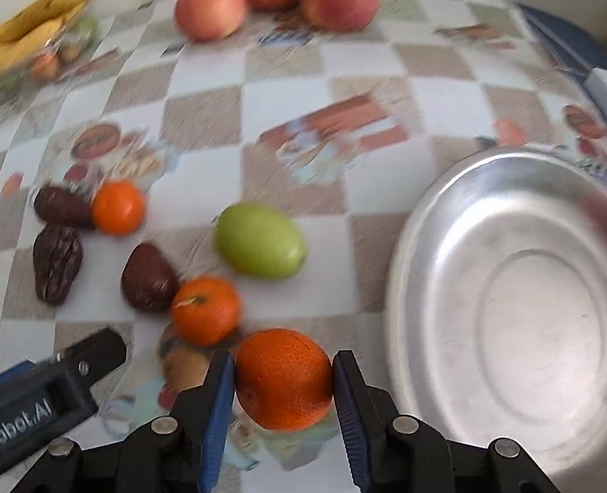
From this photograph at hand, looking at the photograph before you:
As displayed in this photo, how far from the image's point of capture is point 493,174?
186 mm

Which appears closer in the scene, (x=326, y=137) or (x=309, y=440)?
(x=309, y=440)

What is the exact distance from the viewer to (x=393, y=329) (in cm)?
14.5

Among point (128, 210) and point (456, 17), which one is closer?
point (128, 210)

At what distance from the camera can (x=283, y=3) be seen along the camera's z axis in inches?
11.67

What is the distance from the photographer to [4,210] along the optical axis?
0.222m

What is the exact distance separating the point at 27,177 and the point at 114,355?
23.3cm

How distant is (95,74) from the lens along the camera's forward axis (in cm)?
28.4

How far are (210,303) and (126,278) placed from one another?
5.2cm

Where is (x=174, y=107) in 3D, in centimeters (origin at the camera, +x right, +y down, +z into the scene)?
(-9.9, -11.1, 24.4)

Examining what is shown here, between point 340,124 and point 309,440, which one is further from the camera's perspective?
point 340,124

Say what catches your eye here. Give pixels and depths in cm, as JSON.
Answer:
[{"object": "large green fruit", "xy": [259, 240], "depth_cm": 16.4}, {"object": "empty steel plate", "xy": [530, 324], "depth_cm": 17.1}]

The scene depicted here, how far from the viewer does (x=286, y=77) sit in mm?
248

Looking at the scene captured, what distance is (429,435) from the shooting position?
2.66 inches

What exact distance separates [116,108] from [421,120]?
0.814 ft

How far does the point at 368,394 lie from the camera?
0.284 feet

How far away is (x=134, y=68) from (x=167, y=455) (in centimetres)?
33.7

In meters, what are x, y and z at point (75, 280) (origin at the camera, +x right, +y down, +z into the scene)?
(-0.151, 0.020, 0.193)
